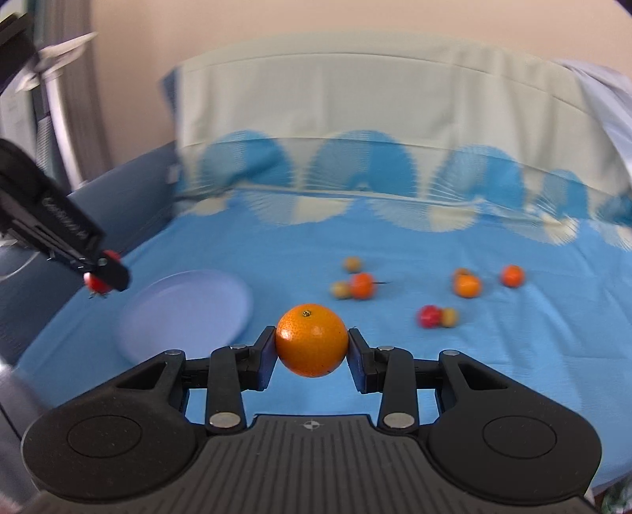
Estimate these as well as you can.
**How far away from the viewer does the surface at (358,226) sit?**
In this image, the depth of the surface at (358,226) is roughly 23 inches.

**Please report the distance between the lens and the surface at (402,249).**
The camera sees the surface at (402,249) at a depth of 20 inches.

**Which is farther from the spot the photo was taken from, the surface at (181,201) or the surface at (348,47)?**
Out of the surface at (181,201) and the surface at (348,47), the one further from the camera is the surface at (181,201).

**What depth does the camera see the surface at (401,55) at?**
Measured from the camera, the surface at (401,55) is 21 inches away.

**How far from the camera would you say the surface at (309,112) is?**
The surface at (309,112) sits 24 inches from the camera.

